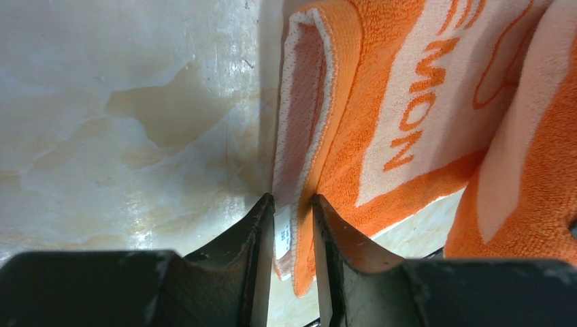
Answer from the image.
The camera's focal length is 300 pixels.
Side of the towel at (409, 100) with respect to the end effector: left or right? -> Right.
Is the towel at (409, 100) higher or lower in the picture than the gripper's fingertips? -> Higher.
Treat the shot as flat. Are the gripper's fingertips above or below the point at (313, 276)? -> Above.
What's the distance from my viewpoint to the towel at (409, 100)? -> 15.8 centimetres.
